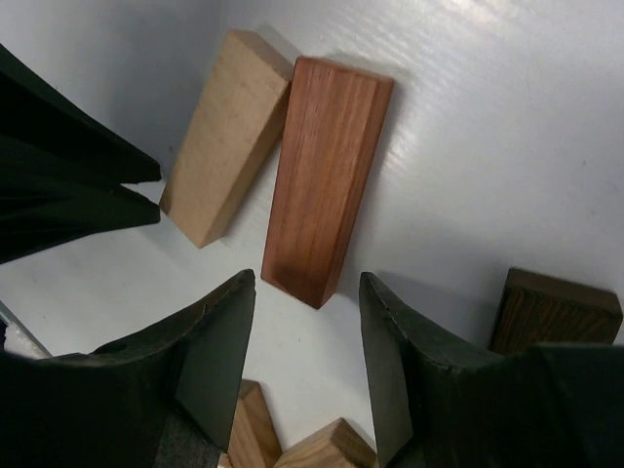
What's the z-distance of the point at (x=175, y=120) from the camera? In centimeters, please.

17.4 centimeters.

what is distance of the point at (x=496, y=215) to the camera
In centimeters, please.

12.1 centimeters.

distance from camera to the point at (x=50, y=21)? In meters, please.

0.191 meters.

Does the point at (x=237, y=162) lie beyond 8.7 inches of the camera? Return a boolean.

False

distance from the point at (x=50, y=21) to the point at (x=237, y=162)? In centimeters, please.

13.9 centimeters.

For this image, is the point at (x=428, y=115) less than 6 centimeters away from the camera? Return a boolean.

False

